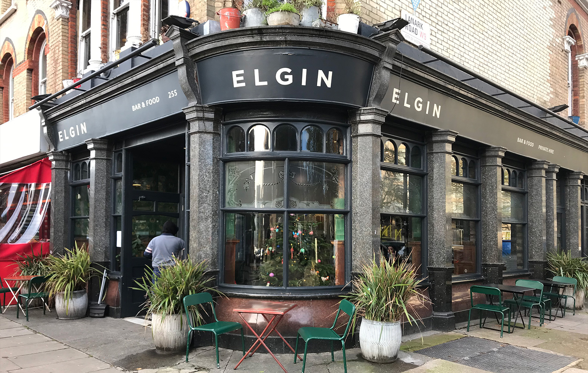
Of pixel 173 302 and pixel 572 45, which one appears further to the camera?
pixel 572 45

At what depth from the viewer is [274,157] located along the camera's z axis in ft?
23.0

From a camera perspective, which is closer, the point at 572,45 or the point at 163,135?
the point at 163,135

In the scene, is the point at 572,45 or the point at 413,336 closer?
the point at 413,336

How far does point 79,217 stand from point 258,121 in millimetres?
5999

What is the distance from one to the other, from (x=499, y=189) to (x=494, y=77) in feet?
9.73

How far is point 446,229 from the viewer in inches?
340

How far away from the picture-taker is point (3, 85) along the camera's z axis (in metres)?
15.8

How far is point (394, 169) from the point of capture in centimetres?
819

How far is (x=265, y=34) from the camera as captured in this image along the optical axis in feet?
21.5

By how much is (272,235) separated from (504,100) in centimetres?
689

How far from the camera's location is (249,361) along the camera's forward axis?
6.23 meters

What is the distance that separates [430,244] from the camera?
867 centimetres

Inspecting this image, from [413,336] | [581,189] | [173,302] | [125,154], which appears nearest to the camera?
[173,302]

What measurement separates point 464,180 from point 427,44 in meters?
2.81

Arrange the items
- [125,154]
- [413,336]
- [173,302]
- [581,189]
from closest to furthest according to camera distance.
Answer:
[173,302] < [413,336] < [125,154] < [581,189]

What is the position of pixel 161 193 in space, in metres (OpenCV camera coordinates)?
(-2.78, 0.14, 9.99)

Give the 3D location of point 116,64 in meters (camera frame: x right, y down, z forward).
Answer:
(-3.13, -2.15, 8.34)

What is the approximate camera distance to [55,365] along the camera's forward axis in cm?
607

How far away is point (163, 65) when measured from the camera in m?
7.62

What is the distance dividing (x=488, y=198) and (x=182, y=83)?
677 cm

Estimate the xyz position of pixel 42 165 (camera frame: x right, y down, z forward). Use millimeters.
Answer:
(-5953, -491, 11211)

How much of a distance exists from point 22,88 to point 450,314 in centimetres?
1318
